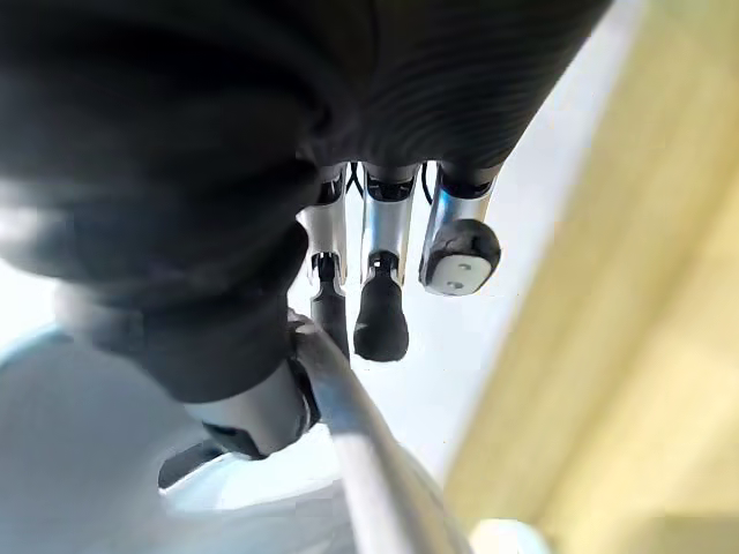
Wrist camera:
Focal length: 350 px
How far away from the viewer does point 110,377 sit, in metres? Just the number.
0.108
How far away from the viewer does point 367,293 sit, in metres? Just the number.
0.139
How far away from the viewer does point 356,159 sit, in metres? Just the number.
0.076
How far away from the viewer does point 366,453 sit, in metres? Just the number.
0.066
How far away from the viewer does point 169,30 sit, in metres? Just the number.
0.035
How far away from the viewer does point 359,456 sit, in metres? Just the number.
0.065
